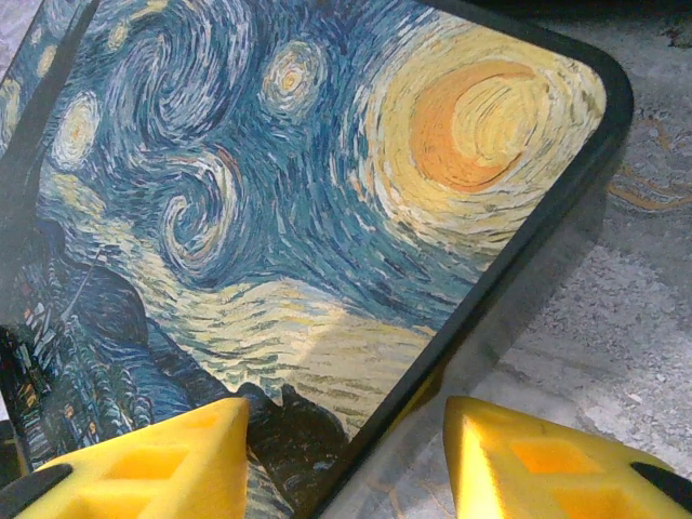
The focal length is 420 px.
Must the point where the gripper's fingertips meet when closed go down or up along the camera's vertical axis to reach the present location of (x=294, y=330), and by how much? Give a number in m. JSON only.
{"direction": "up", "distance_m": 0.021}

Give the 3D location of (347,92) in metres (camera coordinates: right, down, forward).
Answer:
(0.000, -0.036, 0.089)

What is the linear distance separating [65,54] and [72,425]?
13.4cm

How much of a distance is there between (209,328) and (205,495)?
41 mm

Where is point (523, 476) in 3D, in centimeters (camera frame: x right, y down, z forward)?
(2.5, 3.1, 6.0)

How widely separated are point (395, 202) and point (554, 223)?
0.028 meters

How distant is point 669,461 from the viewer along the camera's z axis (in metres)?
0.121

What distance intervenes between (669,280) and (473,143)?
0.098 m

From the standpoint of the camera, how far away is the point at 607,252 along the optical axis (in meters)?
0.138

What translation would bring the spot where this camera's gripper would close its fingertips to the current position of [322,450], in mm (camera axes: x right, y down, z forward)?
(-6, 0, -14)

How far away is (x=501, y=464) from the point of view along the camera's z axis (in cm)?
6.5

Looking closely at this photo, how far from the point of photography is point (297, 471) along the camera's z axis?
8.1cm

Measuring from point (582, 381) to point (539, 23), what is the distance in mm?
134

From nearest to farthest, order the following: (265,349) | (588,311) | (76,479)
(76,479) → (265,349) → (588,311)

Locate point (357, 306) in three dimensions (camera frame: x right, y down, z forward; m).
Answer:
(0.002, 0.009, 0.080)

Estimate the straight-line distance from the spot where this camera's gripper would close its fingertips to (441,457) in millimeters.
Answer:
76

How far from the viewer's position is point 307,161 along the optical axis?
9.2 centimetres

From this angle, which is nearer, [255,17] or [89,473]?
[89,473]

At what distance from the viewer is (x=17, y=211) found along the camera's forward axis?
156mm

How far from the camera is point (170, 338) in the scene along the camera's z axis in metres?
0.105

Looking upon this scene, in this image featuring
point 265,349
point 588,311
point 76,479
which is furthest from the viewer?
point 588,311

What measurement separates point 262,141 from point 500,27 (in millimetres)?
55

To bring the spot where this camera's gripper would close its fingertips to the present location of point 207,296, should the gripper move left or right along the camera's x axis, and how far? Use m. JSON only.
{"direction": "left", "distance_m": 0.035}

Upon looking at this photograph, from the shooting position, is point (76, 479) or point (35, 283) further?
point (35, 283)

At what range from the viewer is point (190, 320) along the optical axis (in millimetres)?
103

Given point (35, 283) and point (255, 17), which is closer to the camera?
point (255, 17)

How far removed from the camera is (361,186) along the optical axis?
84mm
